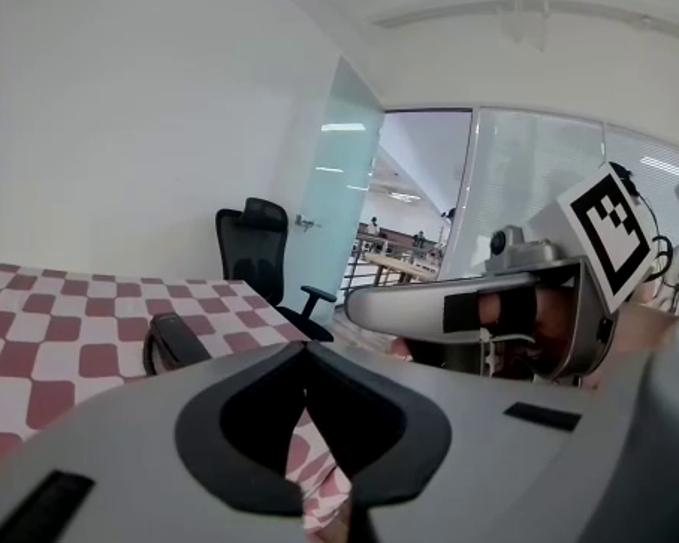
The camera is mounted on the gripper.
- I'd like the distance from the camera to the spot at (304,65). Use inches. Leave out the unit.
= 45.6
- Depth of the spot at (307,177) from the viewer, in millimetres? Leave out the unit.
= 1536
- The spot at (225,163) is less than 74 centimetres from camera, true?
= Nope
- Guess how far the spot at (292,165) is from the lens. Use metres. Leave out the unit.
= 1.431
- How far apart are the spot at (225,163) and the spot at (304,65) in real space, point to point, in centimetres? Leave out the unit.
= 94.4
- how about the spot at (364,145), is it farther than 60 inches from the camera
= Yep
